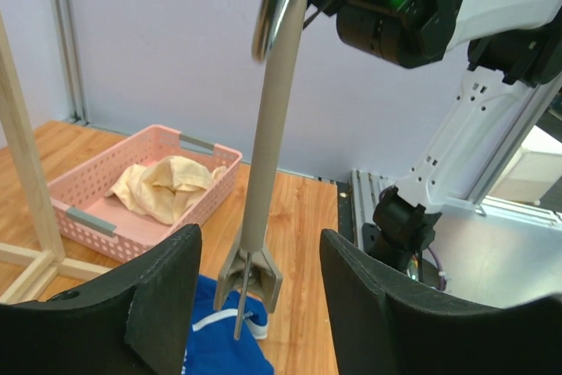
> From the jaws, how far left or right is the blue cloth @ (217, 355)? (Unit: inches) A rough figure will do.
left by 2 in
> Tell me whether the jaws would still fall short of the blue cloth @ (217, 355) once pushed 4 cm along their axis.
nope
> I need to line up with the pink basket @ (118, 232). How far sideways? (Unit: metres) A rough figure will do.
left by 0.19 m
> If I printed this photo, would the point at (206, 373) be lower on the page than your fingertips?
yep
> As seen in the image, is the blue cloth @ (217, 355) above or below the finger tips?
below
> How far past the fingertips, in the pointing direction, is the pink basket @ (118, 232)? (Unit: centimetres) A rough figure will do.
16 cm
